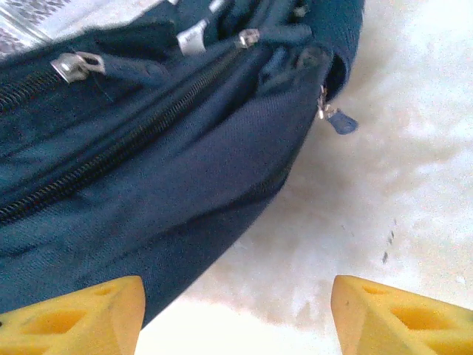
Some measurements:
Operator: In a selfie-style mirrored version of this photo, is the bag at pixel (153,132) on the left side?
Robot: No.
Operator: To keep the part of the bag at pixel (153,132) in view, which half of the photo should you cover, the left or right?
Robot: Right.
